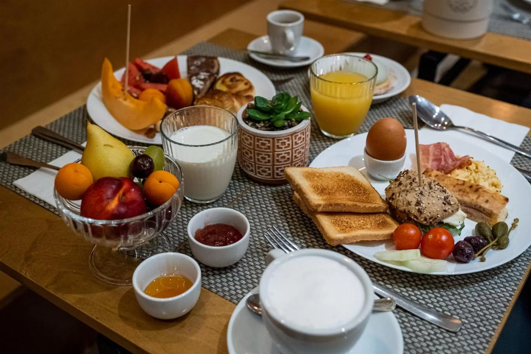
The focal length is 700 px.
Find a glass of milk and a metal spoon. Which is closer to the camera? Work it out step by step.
Glass of milk: at (201, 149), depth ~ 72.9 cm
Metal spoon: at (377, 305), depth ~ 60.4 cm
Depths: 60.4 < 72.9
Answer: metal spoon
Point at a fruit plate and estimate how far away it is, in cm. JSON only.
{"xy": [133, 136], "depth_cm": 84.6}
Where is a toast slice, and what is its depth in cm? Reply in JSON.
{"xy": [335, 189], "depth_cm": 73.1}
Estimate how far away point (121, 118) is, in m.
0.87
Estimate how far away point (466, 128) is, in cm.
86.5
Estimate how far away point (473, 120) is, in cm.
89.0
